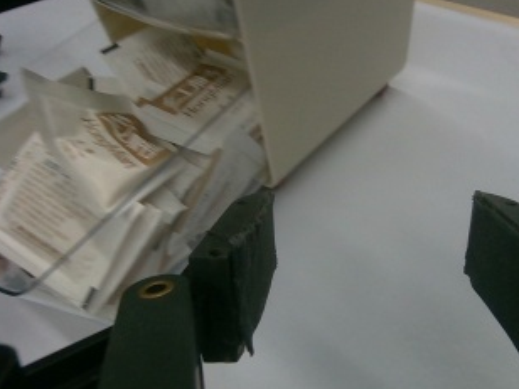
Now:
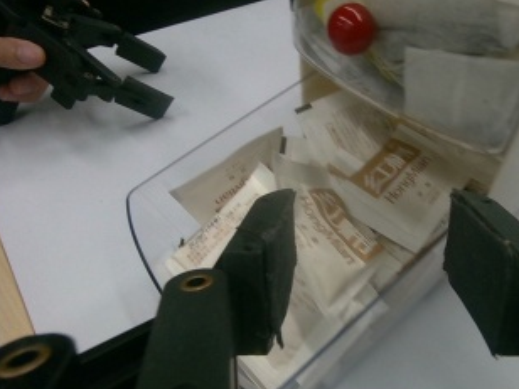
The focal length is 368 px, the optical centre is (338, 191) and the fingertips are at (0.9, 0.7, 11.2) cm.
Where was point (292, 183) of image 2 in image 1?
[73, 107]
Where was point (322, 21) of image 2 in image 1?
out of view
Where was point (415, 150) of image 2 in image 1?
[221, 70]
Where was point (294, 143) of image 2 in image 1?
[103, 83]
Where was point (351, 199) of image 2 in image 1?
[149, 119]
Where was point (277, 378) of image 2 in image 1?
[78, 291]
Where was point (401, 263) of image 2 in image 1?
[198, 167]
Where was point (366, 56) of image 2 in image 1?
out of view
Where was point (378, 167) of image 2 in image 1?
[179, 88]
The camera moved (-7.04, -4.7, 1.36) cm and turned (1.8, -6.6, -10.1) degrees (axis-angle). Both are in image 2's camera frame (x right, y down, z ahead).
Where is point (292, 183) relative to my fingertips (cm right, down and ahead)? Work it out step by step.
In image 1: (73, 107)
Lens distortion: small
With the camera's turn undone = (73, 107) rotated by (-1.8, 6.6, 10.1) degrees = (150, 86)
Disparity in x = 150 - 292 = -142 px
Pixels from centre = 150 - 338 = -188 px
Depth = (focal length * move right - pixels from centre * move ahead) / disparity = (368 * (-7.04) - (-188) * 1.36) / (-142) = (-2590.72 - (-255.68)) / (-142) = -2335.04 / (-142) = 16.4 cm
Right of the camera = (x - centre x) * depth / focal length = (292 - 338) * 16.4 / 368 = -2.0 cm
Down from the camera = (y - centre y) * depth / focal length = (183 - 191) * 16.4 / 368 = -0.4 cm
Offset = (right, down, depth) - fingertips = (-2.0, -0.4, 16.4) - (0.9, 0.7, 11.2) = (-2.9, -1.1, 5.2) cm
If I closed now, would that point be between the fingertips? no
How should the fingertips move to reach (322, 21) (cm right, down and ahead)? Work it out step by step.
In image 1: out of view, so can't triangulate
Depth ~ 15.6 cm
Right of the camera = (x - centre x) * depth / focal length = (322 - 338) * 15.6 / 368 = -0.7 cm
Down from the camera = (y - centre y) * depth / focal length = (21 - 191) * 15.6 / 368 = -7.2 cm
Offset = (right, down, depth) - fingertips = (-0.7, -7.2, 15.6) - (0.9, 0.7, 11.2) = (-1.6, -7.9, 4.4) cm
If I closed now, would that point be between the fingertips? no
